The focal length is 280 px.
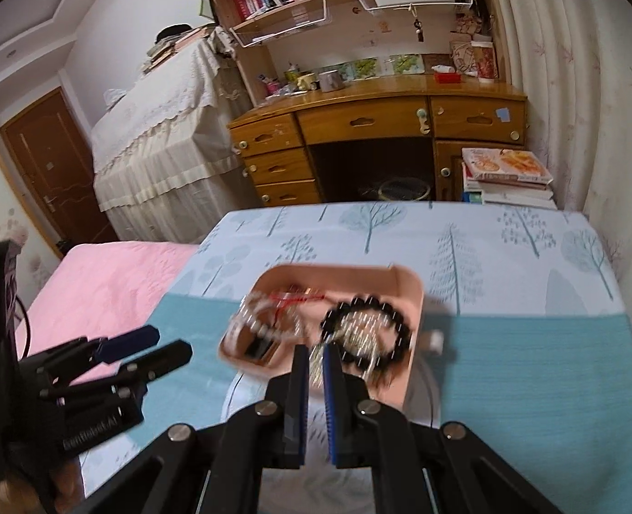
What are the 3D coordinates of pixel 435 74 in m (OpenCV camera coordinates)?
(0.457, -0.713, 0.835)

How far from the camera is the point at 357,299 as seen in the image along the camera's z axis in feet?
0.936

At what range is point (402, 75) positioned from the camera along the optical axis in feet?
3.704

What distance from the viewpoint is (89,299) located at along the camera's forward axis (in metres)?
0.778

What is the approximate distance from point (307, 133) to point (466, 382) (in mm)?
1039

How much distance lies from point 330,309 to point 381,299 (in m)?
0.055

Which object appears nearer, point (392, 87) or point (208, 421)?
point (208, 421)

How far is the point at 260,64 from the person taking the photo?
47.78 inches

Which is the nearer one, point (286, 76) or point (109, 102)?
point (286, 76)

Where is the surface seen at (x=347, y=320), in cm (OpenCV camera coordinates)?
(3.1, 6.3, 26.9)

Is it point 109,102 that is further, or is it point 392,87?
point 109,102

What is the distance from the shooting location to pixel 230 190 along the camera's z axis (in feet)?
4.352

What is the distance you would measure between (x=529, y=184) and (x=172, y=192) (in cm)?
160.7

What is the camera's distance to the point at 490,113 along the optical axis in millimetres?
697

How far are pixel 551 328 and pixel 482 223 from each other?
0.581ft

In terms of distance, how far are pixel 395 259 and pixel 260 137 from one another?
0.988 meters

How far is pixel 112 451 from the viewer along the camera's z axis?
0.218 metres

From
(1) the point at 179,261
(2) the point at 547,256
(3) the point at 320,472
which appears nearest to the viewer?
(3) the point at 320,472

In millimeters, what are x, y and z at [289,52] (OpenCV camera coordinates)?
(-142, -1129, 1230)

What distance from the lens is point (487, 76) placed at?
0.751 meters

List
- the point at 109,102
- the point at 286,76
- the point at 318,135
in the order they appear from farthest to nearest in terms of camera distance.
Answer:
1. the point at 109,102
2. the point at 286,76
3. the point at 318,135

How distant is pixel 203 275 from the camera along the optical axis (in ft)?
1.392

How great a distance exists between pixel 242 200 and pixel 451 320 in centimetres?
130.1
